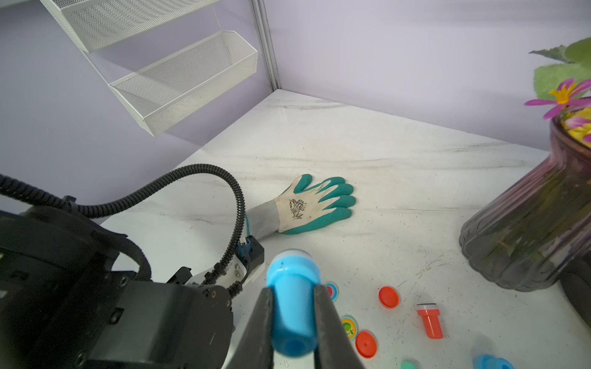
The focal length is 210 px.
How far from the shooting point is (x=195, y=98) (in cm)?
48.2

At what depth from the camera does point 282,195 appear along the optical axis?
448 millimetres

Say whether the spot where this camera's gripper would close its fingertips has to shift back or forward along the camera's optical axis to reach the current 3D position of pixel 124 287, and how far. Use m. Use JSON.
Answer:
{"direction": "forward", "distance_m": 0.035}

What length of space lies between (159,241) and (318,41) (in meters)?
0.645

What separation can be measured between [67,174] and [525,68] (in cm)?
96.7

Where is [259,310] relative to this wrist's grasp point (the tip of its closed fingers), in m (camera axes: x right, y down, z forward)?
(-0.013, -0.005, -0.018)

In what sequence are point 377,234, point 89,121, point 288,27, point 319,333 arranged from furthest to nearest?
point 288,27 → point 89,121 → point 377,234 → point 319,333

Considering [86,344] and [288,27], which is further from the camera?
[288,27]

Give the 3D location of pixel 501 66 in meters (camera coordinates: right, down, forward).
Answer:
(0.401, -0.202, 0.395)

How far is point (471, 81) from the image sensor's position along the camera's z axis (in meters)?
0.436

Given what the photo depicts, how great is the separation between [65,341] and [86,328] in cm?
1.1

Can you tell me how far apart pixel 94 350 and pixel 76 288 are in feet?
0.135

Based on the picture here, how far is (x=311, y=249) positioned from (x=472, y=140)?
0.422 meters

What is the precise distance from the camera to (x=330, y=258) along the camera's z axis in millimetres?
354

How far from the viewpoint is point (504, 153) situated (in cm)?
42.1

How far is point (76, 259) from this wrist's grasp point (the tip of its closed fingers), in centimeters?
13.6

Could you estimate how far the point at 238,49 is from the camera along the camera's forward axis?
0.585 m

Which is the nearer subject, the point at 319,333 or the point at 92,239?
the point at 319,333

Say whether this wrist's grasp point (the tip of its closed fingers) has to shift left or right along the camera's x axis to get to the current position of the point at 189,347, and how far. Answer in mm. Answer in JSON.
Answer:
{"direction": "left", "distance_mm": 58}

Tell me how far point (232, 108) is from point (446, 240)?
0.690 m

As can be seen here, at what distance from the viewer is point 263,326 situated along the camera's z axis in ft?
0.228

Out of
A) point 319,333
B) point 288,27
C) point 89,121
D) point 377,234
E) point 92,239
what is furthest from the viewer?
point 288,27

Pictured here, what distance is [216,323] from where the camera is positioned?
14.1 cm

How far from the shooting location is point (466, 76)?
43.7 cm

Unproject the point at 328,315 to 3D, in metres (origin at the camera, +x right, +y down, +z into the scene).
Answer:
(0.013, 0.045, 0.073)

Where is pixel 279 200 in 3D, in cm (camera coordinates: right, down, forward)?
(-2.6, 4.1, 44.0)

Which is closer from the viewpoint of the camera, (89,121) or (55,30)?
(55,30)
